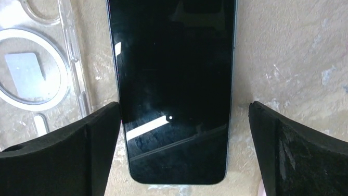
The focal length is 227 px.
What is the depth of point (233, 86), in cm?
14.7
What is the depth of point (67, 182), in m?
0.08
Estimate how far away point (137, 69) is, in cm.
13.8
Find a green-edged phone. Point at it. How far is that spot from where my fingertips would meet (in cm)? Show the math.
Where the fingertips would meet: at (185, 106), depth ~ 15.0 cm
Green-edged phone: at (172, 69), depth ~ 13.8 cm
Ahead = object depth - fingertip depth = 13.8 - 15.0 = -1.2 cm
Right of the fingertips ~ -0.7 cm
Down from the fingertips ~ -2.4 cm
Distance = sqrt(ahead**2 + right**2 + down**2) = sqrt((-1.2)**2 + (-0.7)**2 + (-2.4)**2) = 2.8 cm
